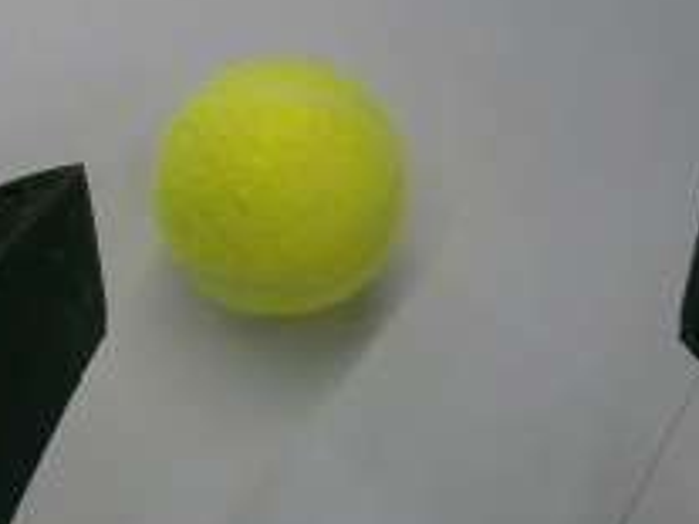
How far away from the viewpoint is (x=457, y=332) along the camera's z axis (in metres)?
0.22

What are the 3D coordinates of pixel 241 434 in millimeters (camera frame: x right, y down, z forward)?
(-28, 45, 192)

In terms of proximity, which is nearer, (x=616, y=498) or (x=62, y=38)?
(x=616, y=498)

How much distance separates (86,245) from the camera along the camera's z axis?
0.319ft

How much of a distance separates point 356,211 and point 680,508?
0.12 meters

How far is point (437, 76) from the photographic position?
0.27 metres

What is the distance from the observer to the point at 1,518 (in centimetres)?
7.7

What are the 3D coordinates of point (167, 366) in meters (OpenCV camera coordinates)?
(-0.050, 0.029, 0.199)

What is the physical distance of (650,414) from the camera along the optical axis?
212 millimetres

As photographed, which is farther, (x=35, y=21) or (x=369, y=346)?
(x=35, y=21)

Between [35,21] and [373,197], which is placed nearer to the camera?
[373,197]

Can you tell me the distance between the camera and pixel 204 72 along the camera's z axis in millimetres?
255

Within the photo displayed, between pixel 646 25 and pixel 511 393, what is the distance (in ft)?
0.59

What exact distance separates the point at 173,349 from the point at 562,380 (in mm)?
112

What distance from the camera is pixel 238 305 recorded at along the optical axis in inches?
7.39

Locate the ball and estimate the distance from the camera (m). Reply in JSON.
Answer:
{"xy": [285, 187], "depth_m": 0.165}

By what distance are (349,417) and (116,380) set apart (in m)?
0.06

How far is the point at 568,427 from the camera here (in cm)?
20.6
